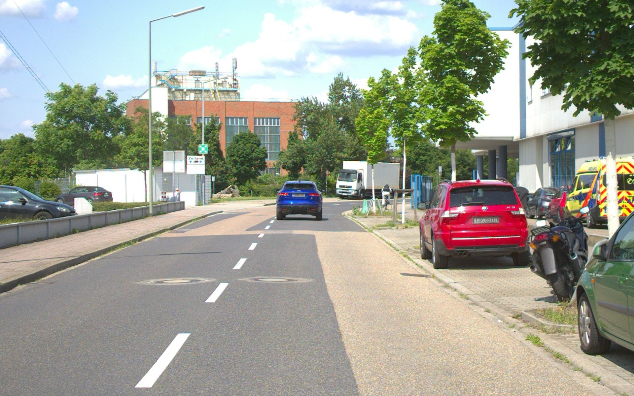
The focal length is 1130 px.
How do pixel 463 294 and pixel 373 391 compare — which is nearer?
pixel 373 391

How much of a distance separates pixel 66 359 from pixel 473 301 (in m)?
7.59

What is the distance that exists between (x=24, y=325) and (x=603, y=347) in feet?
20.9

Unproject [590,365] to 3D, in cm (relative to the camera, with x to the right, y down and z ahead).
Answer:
(246, 152, 1011)

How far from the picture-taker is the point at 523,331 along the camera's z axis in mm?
12495

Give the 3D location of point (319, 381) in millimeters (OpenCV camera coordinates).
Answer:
(38, 1462, 8850)

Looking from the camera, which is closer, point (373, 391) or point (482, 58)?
point (373, 391)

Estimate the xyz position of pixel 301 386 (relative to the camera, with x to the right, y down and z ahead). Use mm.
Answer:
(-99, 1456, 8620)

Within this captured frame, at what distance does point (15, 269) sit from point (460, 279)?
26.3ft

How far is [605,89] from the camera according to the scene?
12201mm

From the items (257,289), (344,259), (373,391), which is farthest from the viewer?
(344,259)

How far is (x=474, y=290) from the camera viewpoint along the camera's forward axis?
17.7 metres

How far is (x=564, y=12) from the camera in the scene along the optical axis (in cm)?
1204

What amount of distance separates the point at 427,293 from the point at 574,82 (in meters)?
5.49

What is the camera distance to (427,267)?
901 inches

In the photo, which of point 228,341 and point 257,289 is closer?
point 228,341

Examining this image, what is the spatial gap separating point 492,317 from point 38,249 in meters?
14.8

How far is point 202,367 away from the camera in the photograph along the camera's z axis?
9.63 m

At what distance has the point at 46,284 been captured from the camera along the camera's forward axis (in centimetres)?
1947

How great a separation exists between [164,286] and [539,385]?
9611 mm

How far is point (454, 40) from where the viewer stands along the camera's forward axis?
25660mm

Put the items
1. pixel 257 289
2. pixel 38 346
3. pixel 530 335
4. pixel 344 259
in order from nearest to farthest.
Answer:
1. pixel 38 346
2. pixel 530 335
3. pixel 257 289
4. pixel 344 259

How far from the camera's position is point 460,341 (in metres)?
11.6
